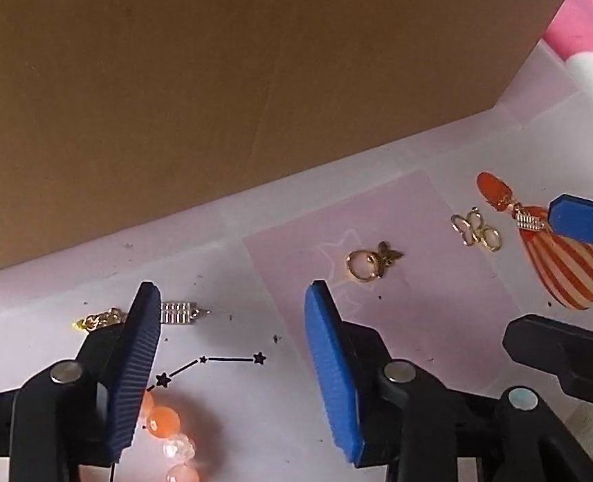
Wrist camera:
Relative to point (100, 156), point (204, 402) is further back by 0.023 m.
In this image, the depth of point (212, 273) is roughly 0.146 m.
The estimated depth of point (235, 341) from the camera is 0.137 m.
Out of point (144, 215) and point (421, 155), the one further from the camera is point (421, 155).
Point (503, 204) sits 0.197 m from the camera.
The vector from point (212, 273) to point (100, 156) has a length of 0.060 m.
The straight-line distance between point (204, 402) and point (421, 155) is 0.147 m.
